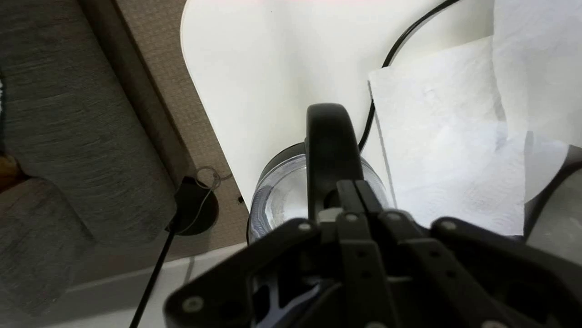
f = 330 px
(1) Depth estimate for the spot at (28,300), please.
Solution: Maybe 67.7 centimetres.
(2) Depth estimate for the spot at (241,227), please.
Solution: Maybe 140.2 centimetres.
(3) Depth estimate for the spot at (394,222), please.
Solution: Maybe 12.4 centimetres.
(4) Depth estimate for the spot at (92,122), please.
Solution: Maybe 71.8 centimetres.
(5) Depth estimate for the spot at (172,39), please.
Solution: Maybe 102.3 centimetres.
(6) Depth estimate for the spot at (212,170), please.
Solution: Maybe 125.3 centimetres.
